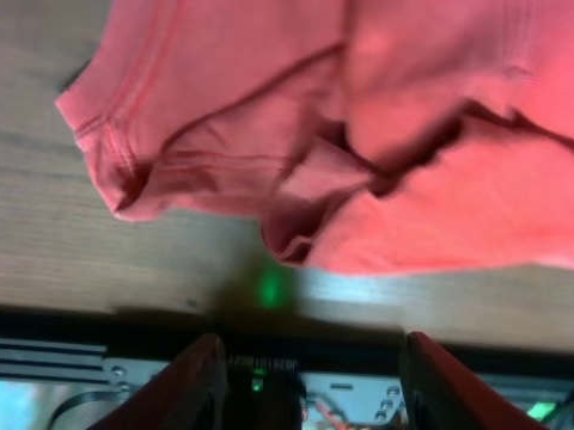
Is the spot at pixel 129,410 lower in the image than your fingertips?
Yes
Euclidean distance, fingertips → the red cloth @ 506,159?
Approximately 102 mm
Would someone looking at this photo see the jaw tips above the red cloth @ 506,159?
No
